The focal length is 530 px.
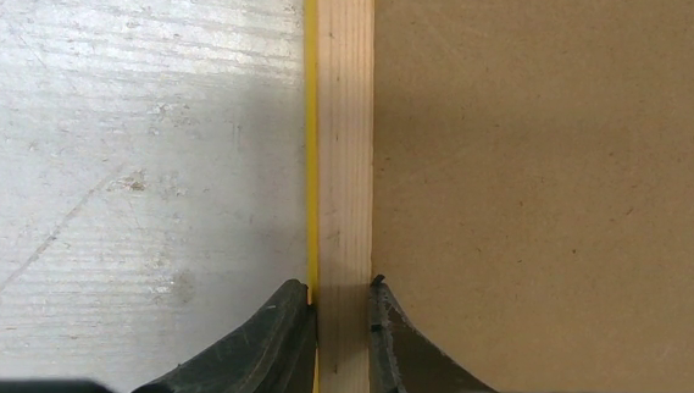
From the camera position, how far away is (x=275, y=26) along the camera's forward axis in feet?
0.48

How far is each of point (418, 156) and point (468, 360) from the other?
67mm

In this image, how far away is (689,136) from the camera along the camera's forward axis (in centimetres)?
16.9

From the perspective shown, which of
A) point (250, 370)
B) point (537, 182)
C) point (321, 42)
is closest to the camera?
point (250, 370)

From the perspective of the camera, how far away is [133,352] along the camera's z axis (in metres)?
0.15

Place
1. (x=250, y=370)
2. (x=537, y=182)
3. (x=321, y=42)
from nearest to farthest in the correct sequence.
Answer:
(x=250, y=370)
(x=321, y=42)
(x=537, y=182)

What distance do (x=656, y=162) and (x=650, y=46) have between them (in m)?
0.04

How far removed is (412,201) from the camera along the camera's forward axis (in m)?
0.15

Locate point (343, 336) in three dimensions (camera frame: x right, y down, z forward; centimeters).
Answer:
(-0.1, 3.9, 14.5)

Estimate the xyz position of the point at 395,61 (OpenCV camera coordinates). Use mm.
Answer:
(13, -36, 146)

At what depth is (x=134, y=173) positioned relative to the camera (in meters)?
0.14

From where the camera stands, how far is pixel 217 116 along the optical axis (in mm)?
147

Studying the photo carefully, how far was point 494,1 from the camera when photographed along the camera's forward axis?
0.489ft

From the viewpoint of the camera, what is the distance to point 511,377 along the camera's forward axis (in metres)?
0.17

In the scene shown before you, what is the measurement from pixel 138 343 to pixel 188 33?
0.09m

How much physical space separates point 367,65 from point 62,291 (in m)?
0.10

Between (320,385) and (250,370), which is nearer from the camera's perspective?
(250,370)

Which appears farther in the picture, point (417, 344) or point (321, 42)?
point (321, 42)

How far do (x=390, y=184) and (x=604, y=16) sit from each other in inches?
3.18

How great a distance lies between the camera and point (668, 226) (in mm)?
173

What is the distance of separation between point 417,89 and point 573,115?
5.0 cm

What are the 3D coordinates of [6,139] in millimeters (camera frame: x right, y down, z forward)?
(-87, -14, 138)
